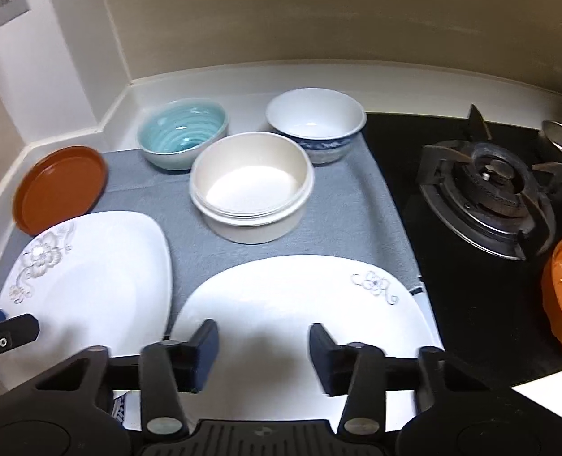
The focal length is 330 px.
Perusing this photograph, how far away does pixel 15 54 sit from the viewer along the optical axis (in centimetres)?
30.2

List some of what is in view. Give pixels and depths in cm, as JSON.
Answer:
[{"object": "gas stove", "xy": [487, 188], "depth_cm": 32.5}, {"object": "brown round plate", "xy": [58, 188], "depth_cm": 39.1}, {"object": "blue-patterned white bowl", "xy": [317, 123], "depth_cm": 42.5}, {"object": "teal bowl", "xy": [182, 134], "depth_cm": 43.6}]

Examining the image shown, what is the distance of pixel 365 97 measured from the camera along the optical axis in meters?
0.524

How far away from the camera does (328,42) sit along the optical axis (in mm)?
486

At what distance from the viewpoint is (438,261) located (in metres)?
0.313

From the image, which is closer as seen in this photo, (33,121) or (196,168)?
(196,168)

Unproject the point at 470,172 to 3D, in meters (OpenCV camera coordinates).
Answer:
(0.220, -0.068, 0.341)

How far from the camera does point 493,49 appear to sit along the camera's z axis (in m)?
0.465

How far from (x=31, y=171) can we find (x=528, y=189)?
2.190 feet

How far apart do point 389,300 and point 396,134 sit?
0.914 feet

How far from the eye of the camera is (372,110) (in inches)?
19.58

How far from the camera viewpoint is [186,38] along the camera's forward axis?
1.527ft

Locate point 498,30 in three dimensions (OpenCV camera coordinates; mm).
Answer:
(396, -366, 433)

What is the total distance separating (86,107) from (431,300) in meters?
0.490

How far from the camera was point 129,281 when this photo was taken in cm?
30.8

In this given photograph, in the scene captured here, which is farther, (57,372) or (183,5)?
(183,5)

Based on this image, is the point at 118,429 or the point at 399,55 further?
the point at 399,55

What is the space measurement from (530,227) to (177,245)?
40.1 cm
